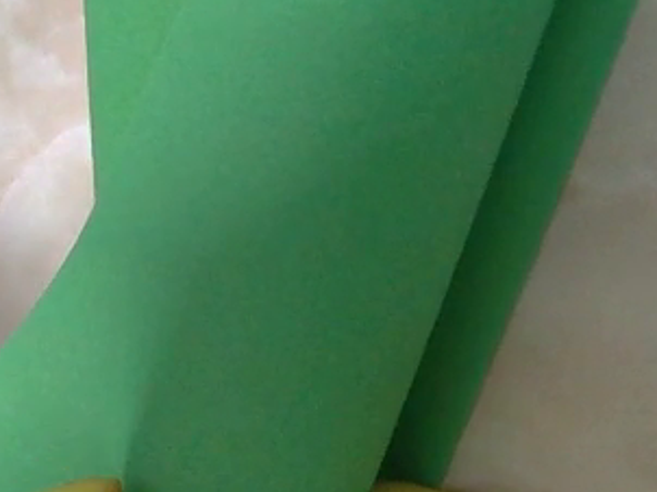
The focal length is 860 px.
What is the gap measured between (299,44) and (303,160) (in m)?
0.011

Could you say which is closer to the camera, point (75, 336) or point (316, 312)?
point (316, 312)

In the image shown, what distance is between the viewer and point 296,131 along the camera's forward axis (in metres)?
0.079

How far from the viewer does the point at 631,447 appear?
8.0cm

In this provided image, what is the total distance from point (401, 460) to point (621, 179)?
1.47 inches

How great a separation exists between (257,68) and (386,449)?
0.041 m

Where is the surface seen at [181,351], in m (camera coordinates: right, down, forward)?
(-0.016, 0.011, 0.091)

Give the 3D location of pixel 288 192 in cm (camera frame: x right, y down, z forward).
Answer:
(-0.4, -0.5, 8.0)

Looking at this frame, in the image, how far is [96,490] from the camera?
0.279ft

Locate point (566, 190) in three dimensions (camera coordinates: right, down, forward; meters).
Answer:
(0.021, -0.005, 0.079)

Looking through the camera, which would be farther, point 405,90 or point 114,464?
point 114,464

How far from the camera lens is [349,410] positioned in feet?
0.277

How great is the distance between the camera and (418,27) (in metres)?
0.072

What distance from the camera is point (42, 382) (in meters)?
0.110

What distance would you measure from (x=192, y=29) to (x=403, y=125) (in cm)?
2.5

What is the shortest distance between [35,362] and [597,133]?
0.247 ft

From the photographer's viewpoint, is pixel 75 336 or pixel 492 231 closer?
pixel 492 231

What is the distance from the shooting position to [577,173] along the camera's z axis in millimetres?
78

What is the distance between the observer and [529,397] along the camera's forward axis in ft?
0.278

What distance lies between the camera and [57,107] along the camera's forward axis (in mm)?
120

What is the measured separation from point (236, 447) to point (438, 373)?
0.022 meters
